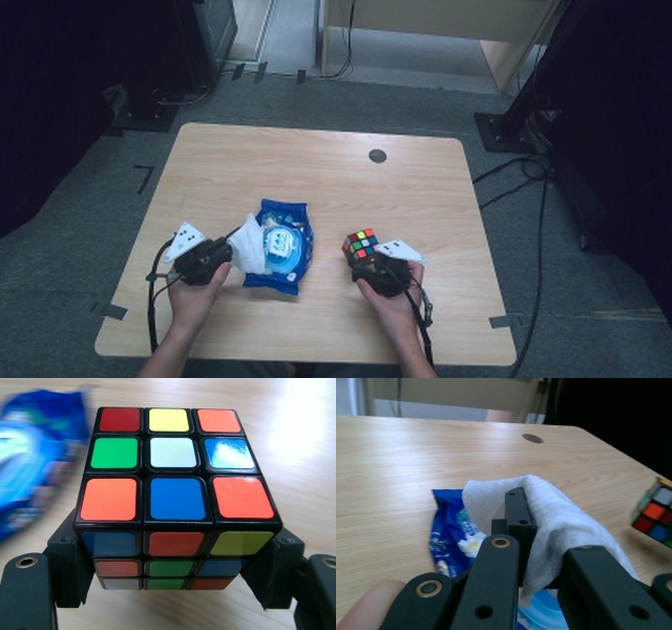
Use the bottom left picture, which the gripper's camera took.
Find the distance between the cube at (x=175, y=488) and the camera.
I'd estimate 7 centimetres.
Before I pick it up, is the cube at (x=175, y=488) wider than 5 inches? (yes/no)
No.
